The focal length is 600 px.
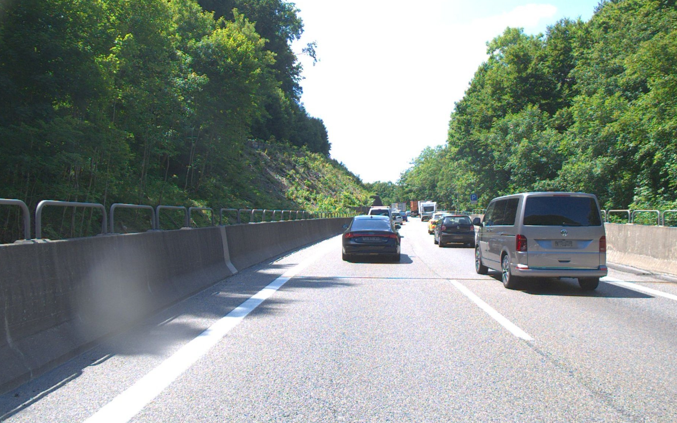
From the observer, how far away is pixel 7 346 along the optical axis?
5220mm

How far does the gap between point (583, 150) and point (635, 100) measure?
4362 millimetres

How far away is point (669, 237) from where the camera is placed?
1541cm

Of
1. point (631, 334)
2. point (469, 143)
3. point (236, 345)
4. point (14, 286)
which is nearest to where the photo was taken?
point (14, 286)

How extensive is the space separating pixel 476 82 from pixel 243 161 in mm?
27946

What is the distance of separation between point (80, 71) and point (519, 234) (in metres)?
23.1

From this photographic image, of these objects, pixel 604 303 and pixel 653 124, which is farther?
pixel 653 124

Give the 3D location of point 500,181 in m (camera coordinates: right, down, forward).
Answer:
(16.89, -2.99, 61.84)

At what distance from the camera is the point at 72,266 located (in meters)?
6.65

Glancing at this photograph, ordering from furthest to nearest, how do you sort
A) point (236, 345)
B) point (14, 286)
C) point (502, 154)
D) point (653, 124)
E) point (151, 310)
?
point (502, 154) > point (653, 124) > point (151, 310) > point (236, 345) > point (14, 286)

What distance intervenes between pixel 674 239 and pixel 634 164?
18291mm

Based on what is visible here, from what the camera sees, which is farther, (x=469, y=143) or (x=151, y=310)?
(x=469, y=143)

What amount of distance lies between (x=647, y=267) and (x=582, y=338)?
34.5ft

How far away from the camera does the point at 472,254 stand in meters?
21.7

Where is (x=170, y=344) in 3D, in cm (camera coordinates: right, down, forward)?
(-192, 145, 684)

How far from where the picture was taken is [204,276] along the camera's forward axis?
11836 millimetres

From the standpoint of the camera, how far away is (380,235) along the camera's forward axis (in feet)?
59.0

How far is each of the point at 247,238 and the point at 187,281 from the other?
20.2 feet

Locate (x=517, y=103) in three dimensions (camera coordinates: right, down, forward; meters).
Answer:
(17.17, -9.83, 56.96)

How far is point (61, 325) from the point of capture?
6213mm

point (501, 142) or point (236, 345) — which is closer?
point (236, 345)

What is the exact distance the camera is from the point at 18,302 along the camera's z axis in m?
5.47

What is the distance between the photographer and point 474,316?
29.2ft
